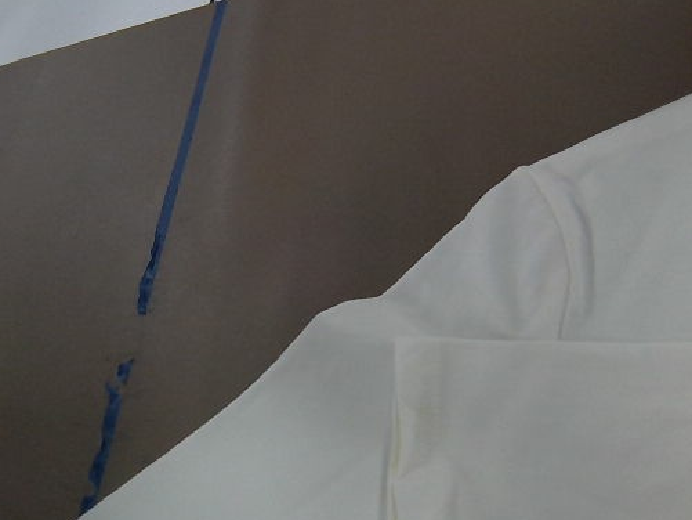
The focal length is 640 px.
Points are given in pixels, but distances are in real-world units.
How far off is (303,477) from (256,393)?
5.2 centimetres

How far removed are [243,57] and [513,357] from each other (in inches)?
11.29

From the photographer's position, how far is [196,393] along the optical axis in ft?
1.130

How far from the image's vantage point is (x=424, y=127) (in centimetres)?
35.7

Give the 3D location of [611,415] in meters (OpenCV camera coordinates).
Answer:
(0.105, 0.062, 0.259)

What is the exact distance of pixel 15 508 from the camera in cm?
36.3

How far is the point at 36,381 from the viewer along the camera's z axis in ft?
1.307

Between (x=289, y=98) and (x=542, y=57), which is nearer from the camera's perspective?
(x=542, y=57)

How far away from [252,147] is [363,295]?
13.8cm

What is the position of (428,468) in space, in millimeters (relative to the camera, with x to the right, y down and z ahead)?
(36, 90, 278)

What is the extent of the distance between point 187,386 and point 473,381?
0.158 meters

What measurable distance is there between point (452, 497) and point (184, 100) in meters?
0.326

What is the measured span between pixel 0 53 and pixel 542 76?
76.1 cm

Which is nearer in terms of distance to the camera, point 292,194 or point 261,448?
point 261,448

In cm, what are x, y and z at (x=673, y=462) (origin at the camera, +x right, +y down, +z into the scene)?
(12.1, 7.5, 24.4)

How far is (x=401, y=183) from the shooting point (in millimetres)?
348

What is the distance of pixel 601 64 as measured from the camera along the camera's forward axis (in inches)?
12.95

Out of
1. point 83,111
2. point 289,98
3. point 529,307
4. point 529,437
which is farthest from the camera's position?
point 83,111

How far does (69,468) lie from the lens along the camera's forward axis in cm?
35.9

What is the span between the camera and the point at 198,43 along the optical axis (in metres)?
0.477

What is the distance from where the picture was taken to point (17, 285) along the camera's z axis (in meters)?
0.447

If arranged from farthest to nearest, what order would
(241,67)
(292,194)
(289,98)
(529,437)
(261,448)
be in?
(241,67)
(289,98)
(292,194)
(261,448)
(529,437)

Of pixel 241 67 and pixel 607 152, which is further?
pixel 241 67
